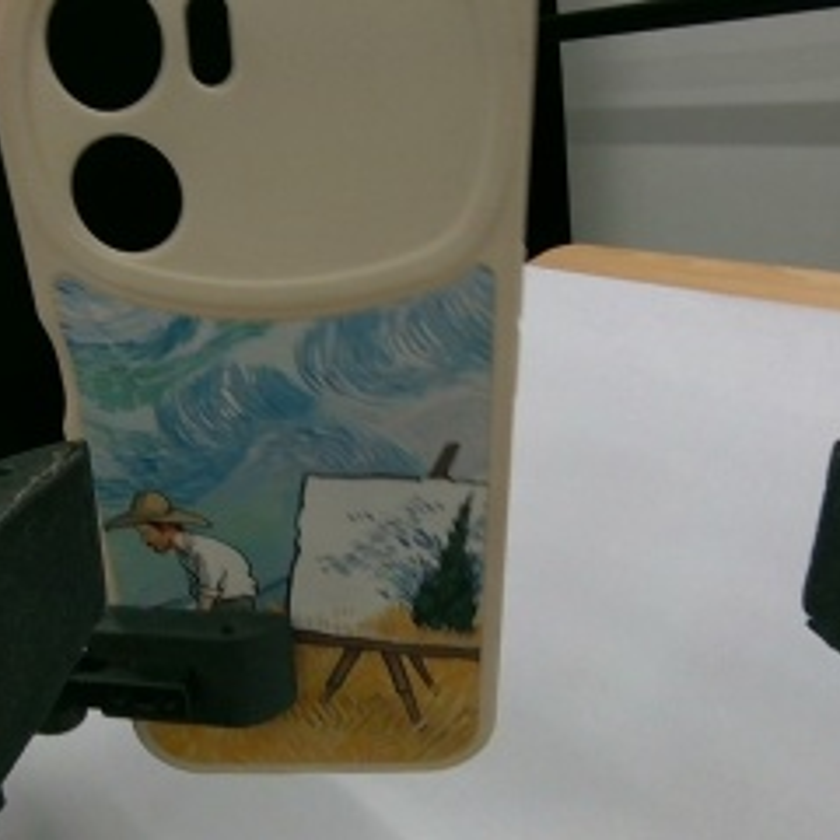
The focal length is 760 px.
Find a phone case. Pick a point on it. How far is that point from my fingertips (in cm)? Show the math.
Where the fingertips would meet: at (443, 462), depth ≈ 11.2 cm
Phone case: at (264, 148), depth ≈ 11.0 cm
Ahead = object depth - fingertip depth = 11.0 - 11.2 = -0.2 cm
Right of the fingertips ≈ -2.6 cm
Down from the fingertips ≈ -4.6 cm
Straight-line distance = √(ahead² + right² + down²) = √((-0.2)² + (-2.6)² + (-4.6)²) = 5.3 cm
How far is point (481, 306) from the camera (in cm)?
11.8
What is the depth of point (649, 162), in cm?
161.2
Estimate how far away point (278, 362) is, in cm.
12.3
